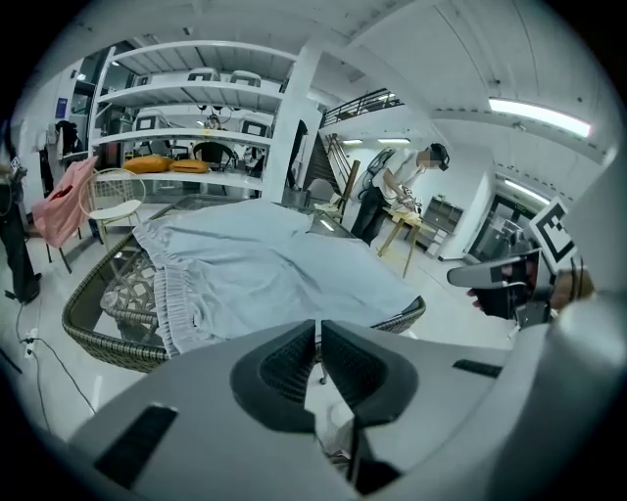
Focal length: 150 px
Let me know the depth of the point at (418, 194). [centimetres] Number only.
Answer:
332.5
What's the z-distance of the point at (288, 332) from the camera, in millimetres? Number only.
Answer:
86
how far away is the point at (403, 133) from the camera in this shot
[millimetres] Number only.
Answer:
3269
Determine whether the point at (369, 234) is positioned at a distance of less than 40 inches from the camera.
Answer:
No
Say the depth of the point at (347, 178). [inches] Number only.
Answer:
181.7
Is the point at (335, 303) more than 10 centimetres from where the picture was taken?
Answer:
Yes
